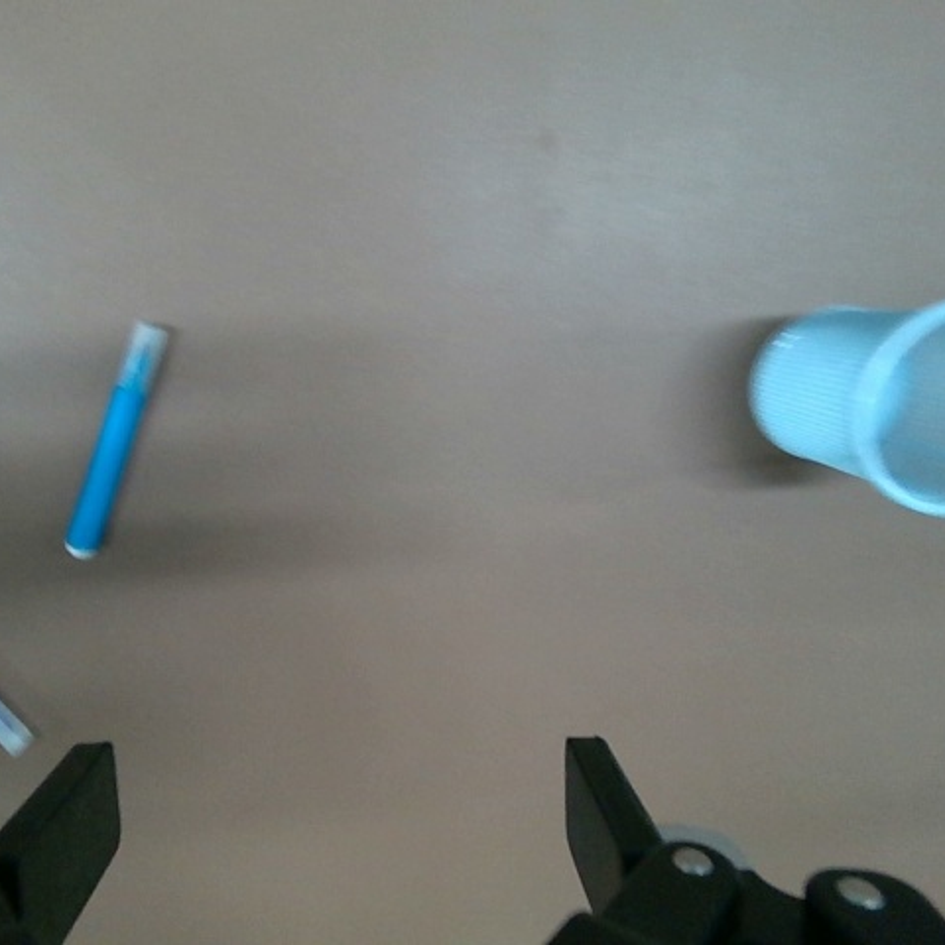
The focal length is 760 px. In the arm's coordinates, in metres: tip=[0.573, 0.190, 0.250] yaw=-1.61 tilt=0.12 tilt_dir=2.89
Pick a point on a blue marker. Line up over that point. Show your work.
Blue marker: at (148, 339)
Spot straight below the gripper: (379, 474)
Error right in the image ≈ -0.117 m
Error up in the image ≈ 0.074 m
Image right, in the arm's axes = (cos(yaw), sin(yaw)) = (cos(-1.61), sin(-1.61)) = (-0.039, -0.999)
Image up, in the arm's axes = (-sin(yaw), cos(yaw)) = (0.999, -0.039)
Move = error right × image right + error up × image up = -0.117 × (-0.039, -0.999) + 0.074 × (0.999, -0.039) = (0.078, 0.114) m
Target = tip + move = (0.573, 0.190) + (0.078, 0.114) = (0.651, 0.304) m
Distance to move = √(0.078² + 0.114²) = 0.138 m
Lined up to begin with (within 0.02 m)? 0.138 ≥ 0.02, so no
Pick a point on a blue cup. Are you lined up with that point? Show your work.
Blue cup: at (896, 398)
Spot straight below the gripper: (379, 474)
Error right in the image ≈ 0.273 m
Error up in the image ≈ 0.040 m
Image right, in the arm's axes = (cos(yaw), sin(yaw)) = (cos(-1.61), sin(-1.61)) = (-0.039, -0.999)
Image up, in the arm's axes = (-sin(yaw), cos(yaw)) = (0.999, -0.039)
Move = error right × image right + error up × image up = 0.273 × (-0.039, -0.999) + 0.040 × (0.999, -0.039) = (0.029, -0.274) m
Target = tip + move = (0.573, 0.190) + (0.029, -0.274) = (0.602, -0.084) m
Distance to move = √(0.029² + (-0.274)²) = 0.276 m
Lined up (within 0.02 m)? 0.276 ≥ 0.02, so no
